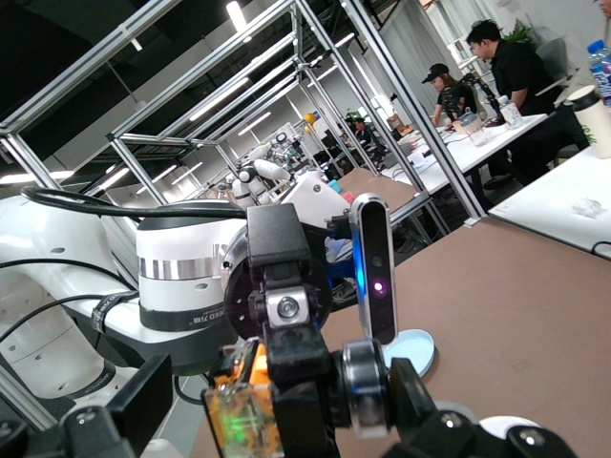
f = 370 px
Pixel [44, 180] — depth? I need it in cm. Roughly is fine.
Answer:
~119 centimeters
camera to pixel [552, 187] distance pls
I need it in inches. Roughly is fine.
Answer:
~46 inches
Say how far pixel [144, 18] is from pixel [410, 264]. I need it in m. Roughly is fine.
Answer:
~1.17 meters
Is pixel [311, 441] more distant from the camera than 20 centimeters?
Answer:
No
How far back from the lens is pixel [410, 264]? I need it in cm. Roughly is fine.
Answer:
~132 centimeters
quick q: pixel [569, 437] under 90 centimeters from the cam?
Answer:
Yes
